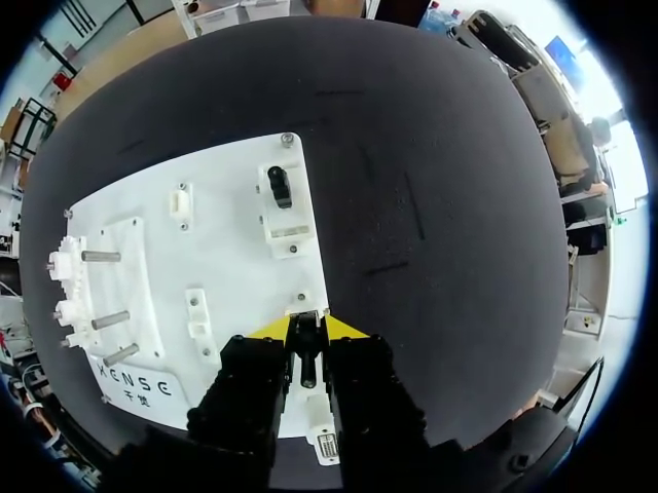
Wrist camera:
- Could you estimate how far point x=358, y=229 is from the camera (cm)?
- 15.8cm
- Point x=483, y=191 vs point x=226, y=285: is the first one nearer the camera? True or false?
- false
- the depth at point x=355, y=55 (cm)?
- 17.4cm
- Can you tell how far point x=346, y=230 is from the camera (cm)?
- 15.8cm
- Need depth of point x=387, y=203 from the camera. [cm]
- 16.2cm
